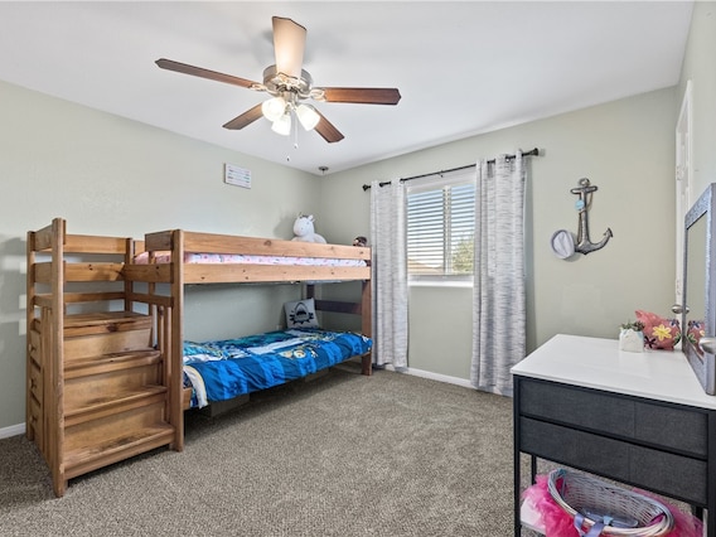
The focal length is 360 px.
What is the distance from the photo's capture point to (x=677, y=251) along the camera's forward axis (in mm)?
2172

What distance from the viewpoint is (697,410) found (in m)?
1.02

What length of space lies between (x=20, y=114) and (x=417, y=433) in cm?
344

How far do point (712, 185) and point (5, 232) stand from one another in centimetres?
368

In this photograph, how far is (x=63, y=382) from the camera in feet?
6.06

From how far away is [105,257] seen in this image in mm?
2842

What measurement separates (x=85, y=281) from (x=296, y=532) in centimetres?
231

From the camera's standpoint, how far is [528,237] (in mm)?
2920

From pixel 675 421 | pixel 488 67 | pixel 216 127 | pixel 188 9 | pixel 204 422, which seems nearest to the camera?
pixel 675 421

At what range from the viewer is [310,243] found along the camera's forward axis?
3133 millimetres

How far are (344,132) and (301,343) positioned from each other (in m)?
1.95

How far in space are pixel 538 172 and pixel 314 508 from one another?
2.82 metres

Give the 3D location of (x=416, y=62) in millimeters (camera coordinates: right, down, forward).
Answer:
(354, -1229, 2106)

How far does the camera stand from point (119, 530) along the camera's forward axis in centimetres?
155

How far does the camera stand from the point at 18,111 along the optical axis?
2.49m

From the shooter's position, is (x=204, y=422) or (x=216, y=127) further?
(x=216, y=127)

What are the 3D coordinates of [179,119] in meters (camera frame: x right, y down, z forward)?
(-1.45, -1.22, 2.96)

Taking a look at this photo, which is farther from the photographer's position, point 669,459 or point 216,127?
point 216,127

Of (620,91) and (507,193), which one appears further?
(507,193)

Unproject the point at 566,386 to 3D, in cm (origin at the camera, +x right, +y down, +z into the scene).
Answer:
(76, 43, 126)

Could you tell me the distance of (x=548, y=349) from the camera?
1682mm

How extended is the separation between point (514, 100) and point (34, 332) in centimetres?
358

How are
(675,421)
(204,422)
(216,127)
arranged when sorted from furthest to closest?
(216,127), (204,422), (675,421)
